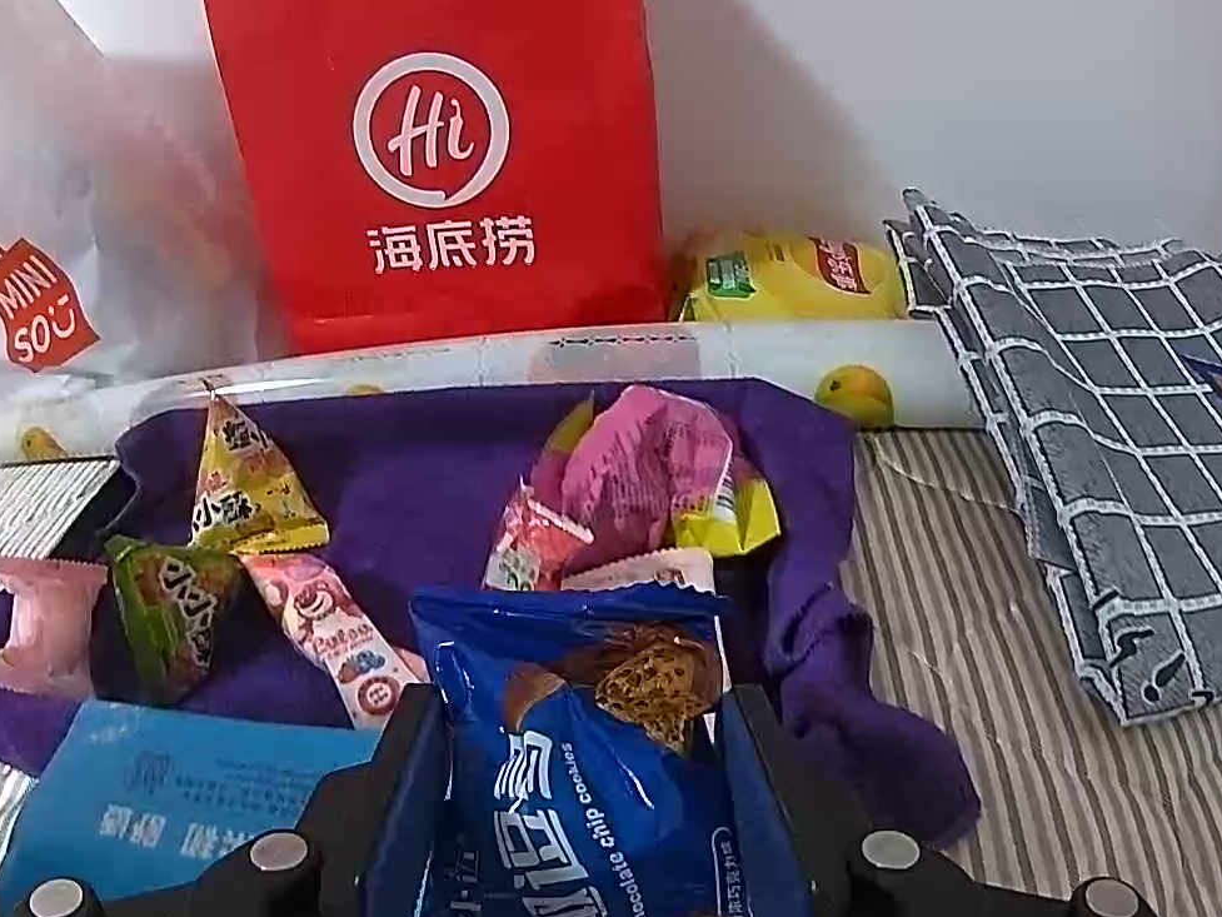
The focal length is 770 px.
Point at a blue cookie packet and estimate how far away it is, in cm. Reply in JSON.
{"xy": [590, 811], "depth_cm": 10.2}
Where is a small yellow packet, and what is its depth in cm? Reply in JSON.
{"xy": [250, 506], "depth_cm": 32.8}
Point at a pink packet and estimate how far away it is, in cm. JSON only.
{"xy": [41, 658], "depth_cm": 24.1}
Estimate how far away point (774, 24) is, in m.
0.392
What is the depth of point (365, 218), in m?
0.390
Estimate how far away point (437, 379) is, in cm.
37.8
